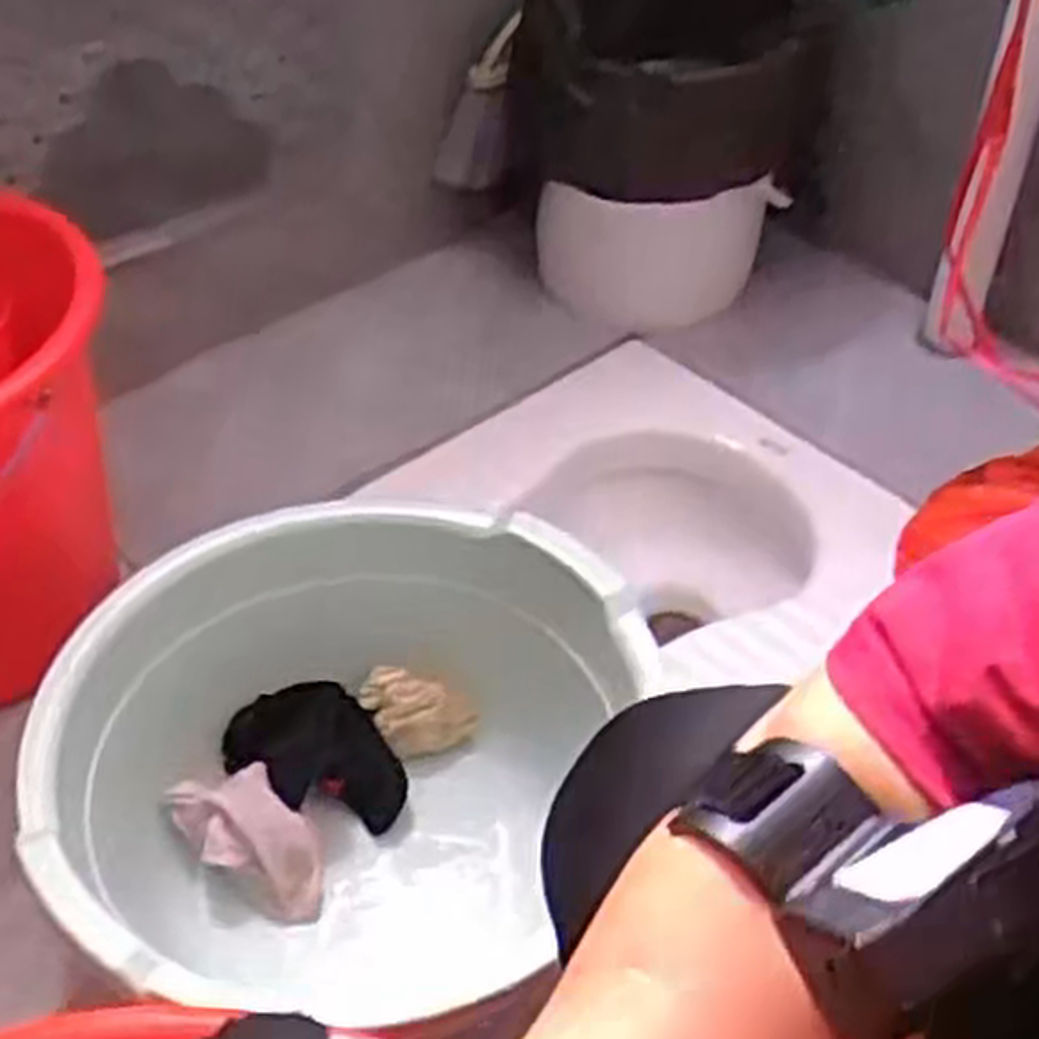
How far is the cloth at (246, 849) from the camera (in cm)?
86.0
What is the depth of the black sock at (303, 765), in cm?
90.1
